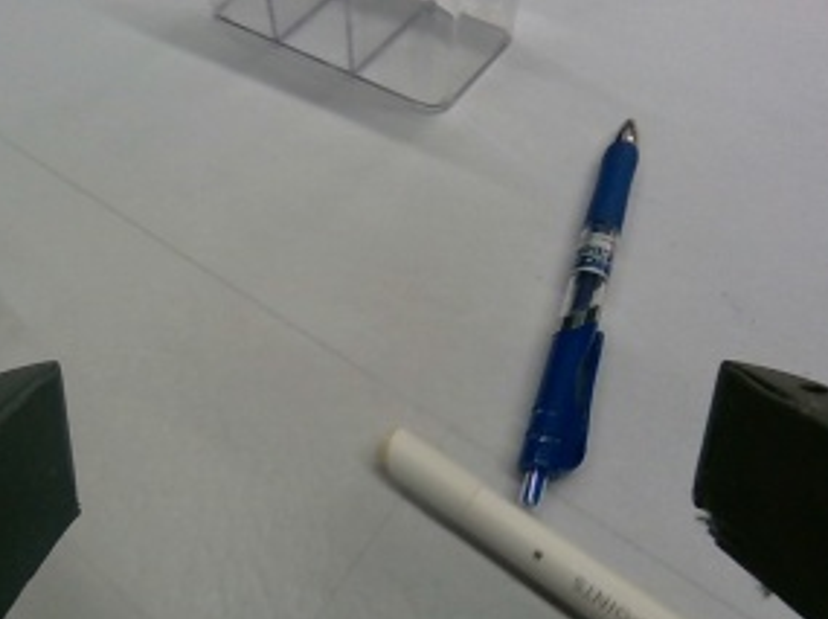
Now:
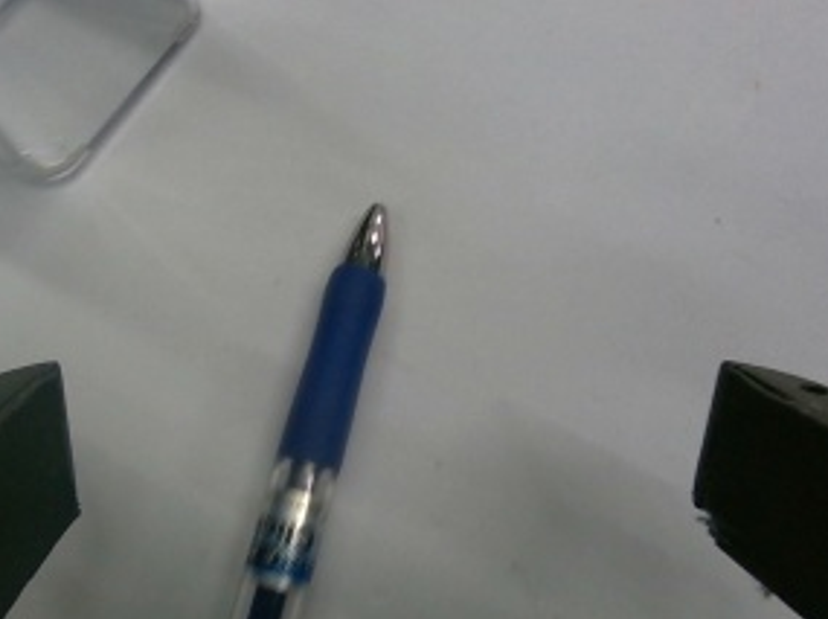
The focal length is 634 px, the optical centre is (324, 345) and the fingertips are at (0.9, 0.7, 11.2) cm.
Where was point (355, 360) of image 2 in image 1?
[624, 193]
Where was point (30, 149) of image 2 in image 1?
[419, 96]
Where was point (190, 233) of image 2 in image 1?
[516, 137]
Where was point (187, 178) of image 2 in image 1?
[512, 112]
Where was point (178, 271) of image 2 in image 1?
[511, 154]
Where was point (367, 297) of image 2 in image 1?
[631, 158]
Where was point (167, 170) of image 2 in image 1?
[499, 108]
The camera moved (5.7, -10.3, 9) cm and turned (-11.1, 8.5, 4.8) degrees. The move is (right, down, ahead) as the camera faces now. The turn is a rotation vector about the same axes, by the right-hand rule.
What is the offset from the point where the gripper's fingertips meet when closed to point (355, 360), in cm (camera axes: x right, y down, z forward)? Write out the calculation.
Same point in image 1: (624, 193)
Lens distortion: small
With the camera's turn undone = (624, 193) rotated by (11.1, -8.5, -4.8) degrees = (513, 46)
Parallax in y = 46 - 360 = -314 px
Pixels from centre = 46 - 345 = -299 px
Depth = (focal length × move down - pixels from centre × move ahead) / parallax = (634 × (-10.3) - (-299) × 9) / (-314) = (-6530.2 - (-2691)) / (-314) = -3839.2 / (-314) = 12.2 cm
Right of the camera = (x - centre x) × depth / focal length = (355 - 324) × 12.2 / 634 = 0.6 cm
Down from the camera = (y - centre y) × depth / focal length = (360 - 345) × 12.2 / 634 = 0.3 cm
From the fingertips = (right, down, depth) - fingertips = (0.6, 0.3, 12.2) - (0.9, 0.7, 11.2) = (-0.3, -0.4, 1.0) cm
Is that point where the fingertips would close? maybe
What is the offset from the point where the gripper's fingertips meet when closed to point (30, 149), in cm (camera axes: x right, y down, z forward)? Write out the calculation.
Same point in image 1: (419, 96)
Lens distortion: small
With the camera's turn undone = (419, 96) rotated by (11.1, -8.5, -4.8) degrees = (300, -60)
Parallax in x = 300 - 30 = 270 px
Pixels from centre = 300 - 324 = -24 px
Depth = (focal length × move right - pixels from centre × move ahead) / parallax = (634 × 5.7 - (-24) × 9) / 270 = (3613.8 - (-216)) / 270 = 3829.8 / 270 = 14.2 cm
Right of the camera = (x - centre x) × depth / focal length = (30 - 324) × 14.2 / 634 = -6.6 cm
Down from the camera = (y - centre y) × depth / focal length = (149 - 345) × 14.2 / 634 = -4.4 cm
From the fingertips = (right, down, depth) - fingertips = (-6.6, -4.4, 14.2) - (0.9, 0.7, 11.2) = (-7.5, -5.1, 3.0) cm
Is that point where the fingertips would close? no
